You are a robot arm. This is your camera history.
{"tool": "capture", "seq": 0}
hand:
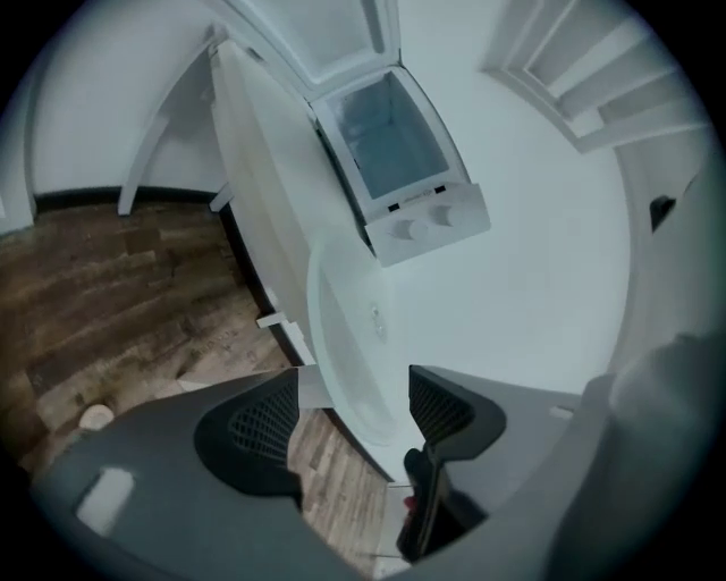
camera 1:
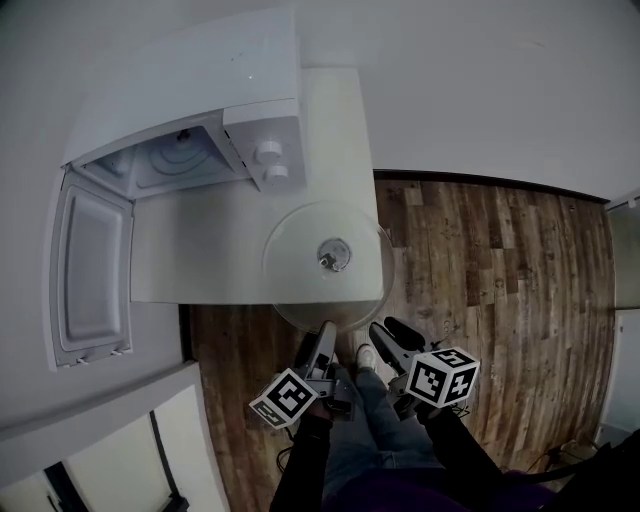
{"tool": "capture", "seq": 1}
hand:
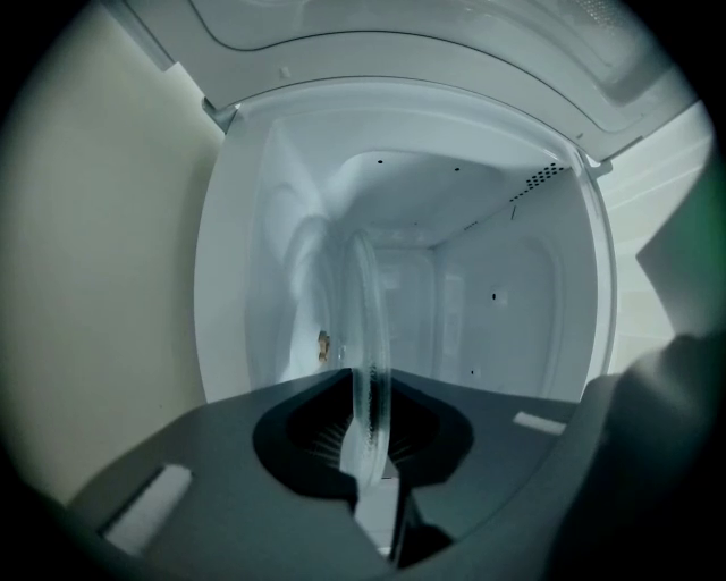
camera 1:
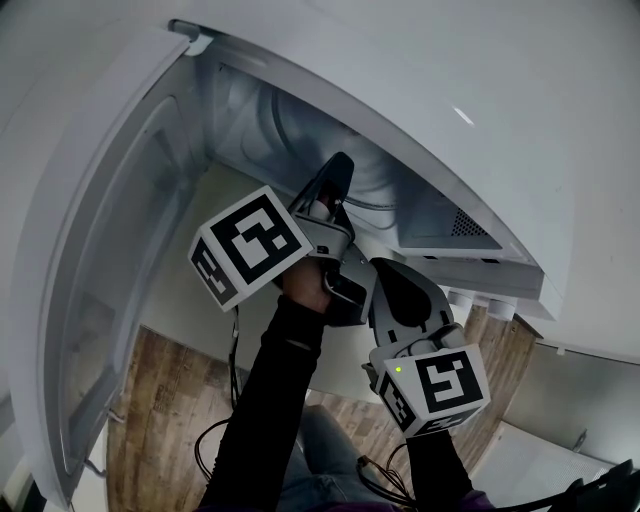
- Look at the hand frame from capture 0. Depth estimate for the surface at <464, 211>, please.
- ~27.8 centimetres.
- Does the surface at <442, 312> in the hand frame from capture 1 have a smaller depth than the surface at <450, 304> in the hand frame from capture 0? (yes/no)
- Yes.
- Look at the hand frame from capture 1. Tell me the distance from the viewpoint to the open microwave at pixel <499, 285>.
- ~14.8 centimetres.
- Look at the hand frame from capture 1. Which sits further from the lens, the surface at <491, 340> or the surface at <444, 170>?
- The surface at <491, 340>.
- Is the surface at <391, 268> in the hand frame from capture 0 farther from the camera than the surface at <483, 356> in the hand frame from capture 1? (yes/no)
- Yes.
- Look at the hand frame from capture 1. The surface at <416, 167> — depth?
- ~10.6 centimetres.
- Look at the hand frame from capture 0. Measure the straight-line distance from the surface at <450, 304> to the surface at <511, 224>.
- ~45.0 centimetres.
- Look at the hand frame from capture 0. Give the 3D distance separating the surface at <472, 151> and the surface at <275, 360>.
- ~138.0 centimetres.
